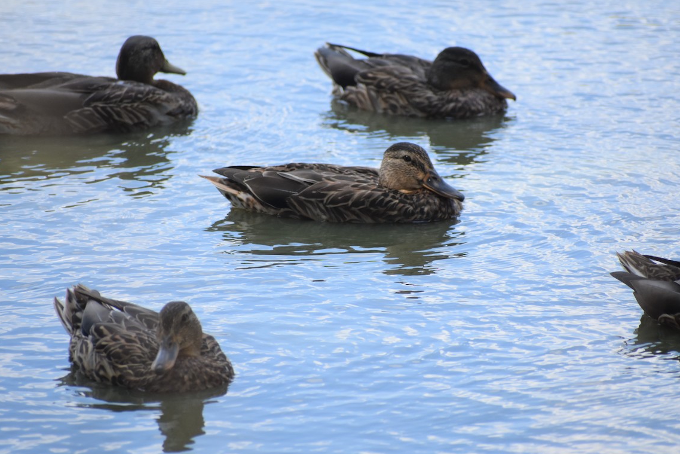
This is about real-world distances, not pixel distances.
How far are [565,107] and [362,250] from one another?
5.62 meters

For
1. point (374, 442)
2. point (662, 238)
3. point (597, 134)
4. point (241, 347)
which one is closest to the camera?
point (374, 442)

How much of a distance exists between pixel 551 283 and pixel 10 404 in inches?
173

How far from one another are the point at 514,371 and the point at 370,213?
11.4 feet

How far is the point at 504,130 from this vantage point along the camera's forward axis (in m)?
13.5

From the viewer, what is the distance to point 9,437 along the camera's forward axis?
6.13 metres

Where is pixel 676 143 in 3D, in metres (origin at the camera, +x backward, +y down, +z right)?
(-12.23, -0.99, 4.02)

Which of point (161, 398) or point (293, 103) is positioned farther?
point (293, 103)

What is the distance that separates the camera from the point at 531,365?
23.2ft

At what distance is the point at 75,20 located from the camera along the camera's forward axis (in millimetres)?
18000

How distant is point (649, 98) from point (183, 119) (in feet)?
20.8

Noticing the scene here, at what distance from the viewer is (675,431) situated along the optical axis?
6.31 metres

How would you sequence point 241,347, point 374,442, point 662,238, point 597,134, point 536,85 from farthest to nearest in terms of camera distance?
point 536,85, point 597,134, point 662,238, point 241,347, point 374,442

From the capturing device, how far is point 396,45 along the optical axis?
1722cm

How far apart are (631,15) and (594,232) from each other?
9978mm

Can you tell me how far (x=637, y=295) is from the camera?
773 centimetres

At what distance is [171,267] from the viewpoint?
345 inches

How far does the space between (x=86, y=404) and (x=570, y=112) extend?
29.7ft

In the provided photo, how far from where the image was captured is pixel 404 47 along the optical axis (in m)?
17.1

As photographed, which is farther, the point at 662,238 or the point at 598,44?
the point at 598,44

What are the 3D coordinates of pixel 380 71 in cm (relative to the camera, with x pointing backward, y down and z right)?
(-1453, -221, 58)

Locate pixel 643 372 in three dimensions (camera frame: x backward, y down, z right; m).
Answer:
(-7.04, 1.00, 2.08)

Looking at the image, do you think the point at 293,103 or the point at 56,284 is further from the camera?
the point at 293,103
